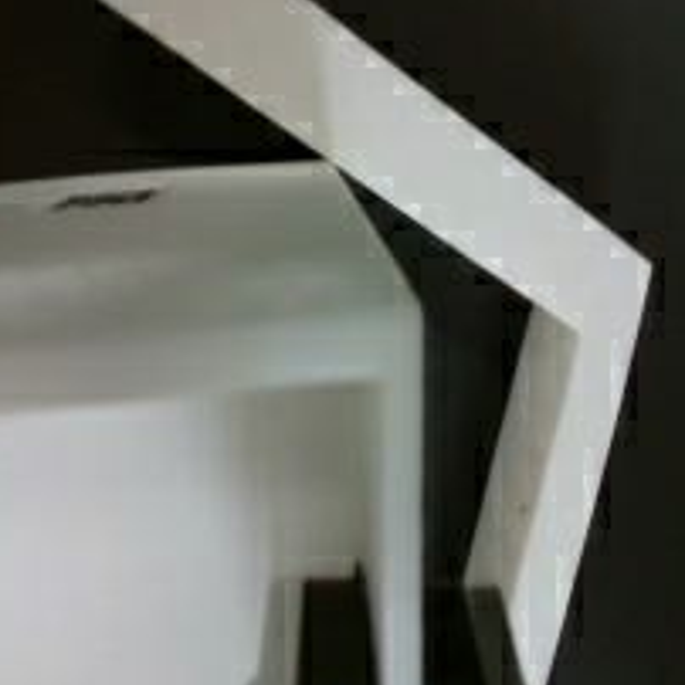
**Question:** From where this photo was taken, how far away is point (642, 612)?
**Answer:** Approx. 22.6 cm

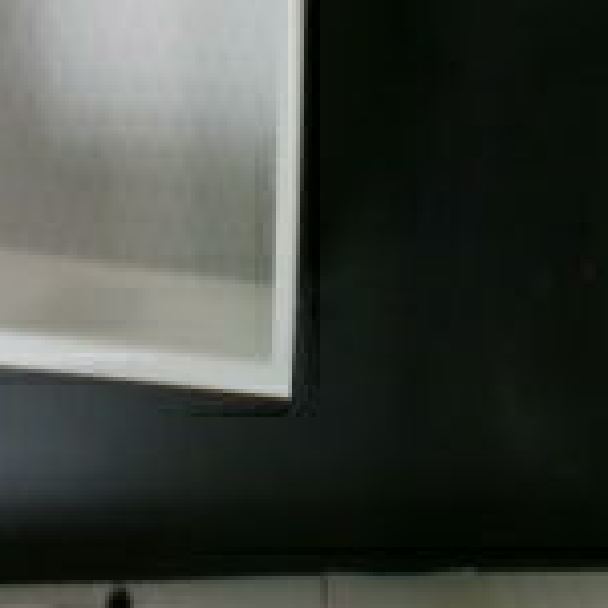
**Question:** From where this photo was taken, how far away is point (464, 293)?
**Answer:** Approx. 19.6 cm

